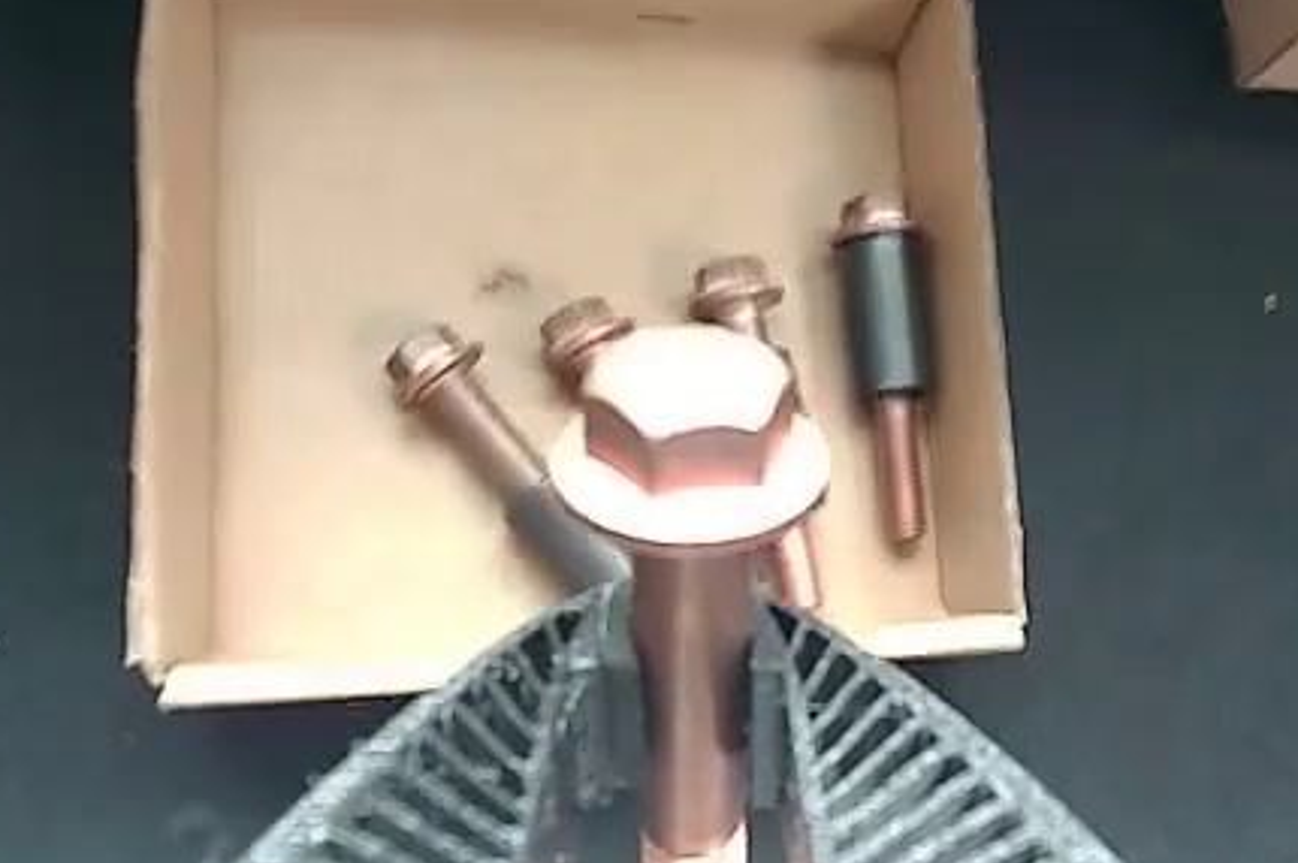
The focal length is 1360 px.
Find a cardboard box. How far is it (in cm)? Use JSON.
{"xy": [472, 98], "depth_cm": 30.5}
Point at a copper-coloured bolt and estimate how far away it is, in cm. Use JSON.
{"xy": [692, 460], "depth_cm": 11.0}
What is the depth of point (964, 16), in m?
0.296
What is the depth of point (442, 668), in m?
0.245
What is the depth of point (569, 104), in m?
0.310
